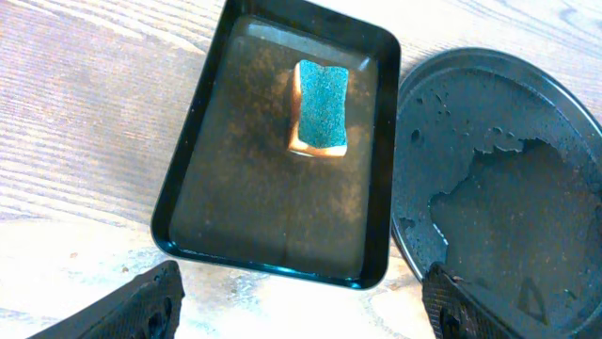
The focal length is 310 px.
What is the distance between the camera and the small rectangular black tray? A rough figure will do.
around 27cm
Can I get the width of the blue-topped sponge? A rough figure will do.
around 5cm
